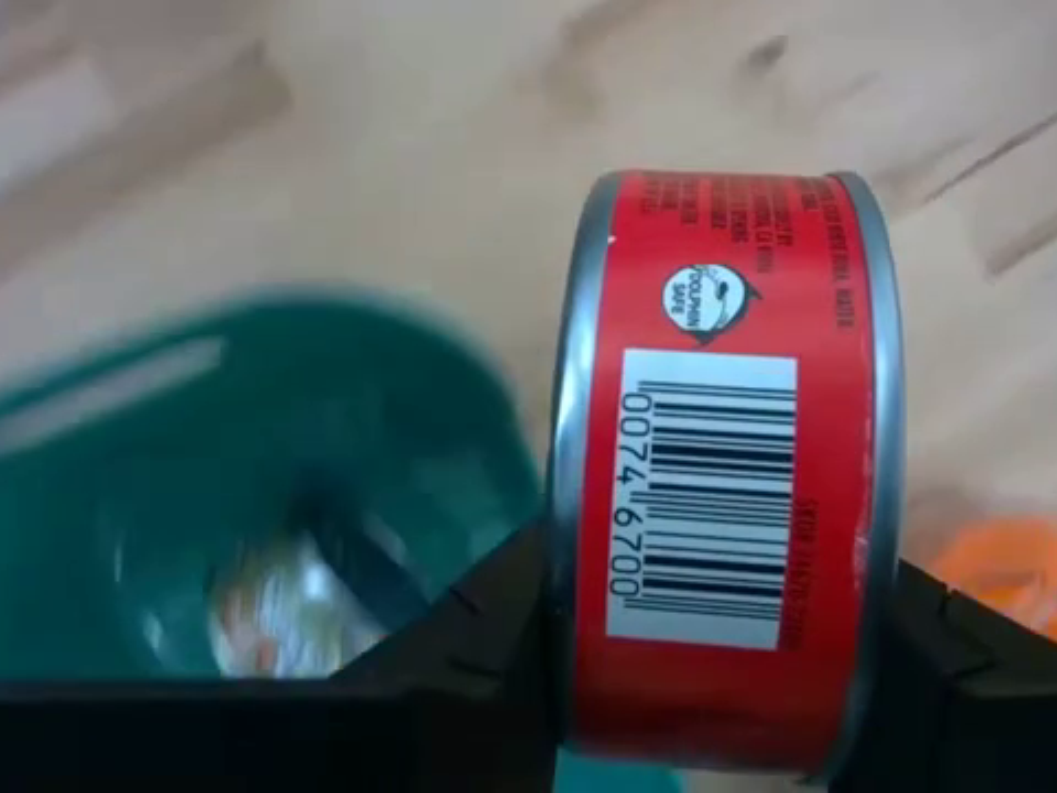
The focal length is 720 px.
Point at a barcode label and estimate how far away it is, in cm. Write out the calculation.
Pixel: (723, 476)
Edges: (693, 642), (711, 356)
Span in the image = sqrt((711 - 693)**2 + (642 - 356)**2) = 287 px
Real span ~ 2.8 cm
Distance from the camera = focal length * real span / span in the image = 720 * 2.8 / 287 = 7.0 cm
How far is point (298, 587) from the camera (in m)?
0.274
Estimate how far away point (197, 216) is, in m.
0.256
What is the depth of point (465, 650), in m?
0.063
